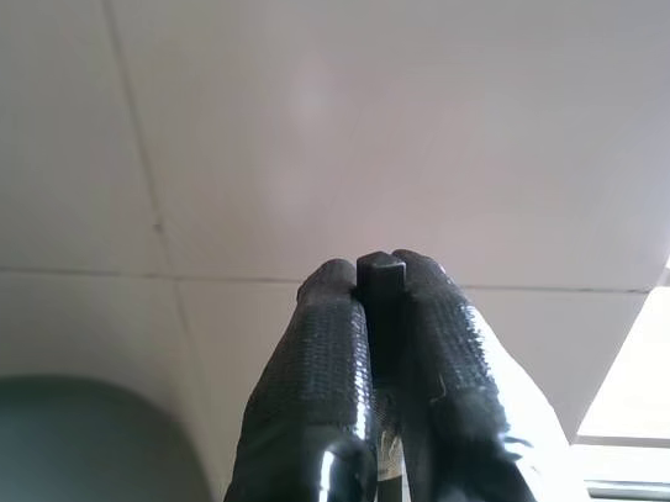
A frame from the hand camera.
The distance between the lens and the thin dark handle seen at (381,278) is 8.1 centimetres.
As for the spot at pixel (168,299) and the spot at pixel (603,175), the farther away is the spot at pixel (168,299).
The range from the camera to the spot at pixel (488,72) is 21.3 centimetres.
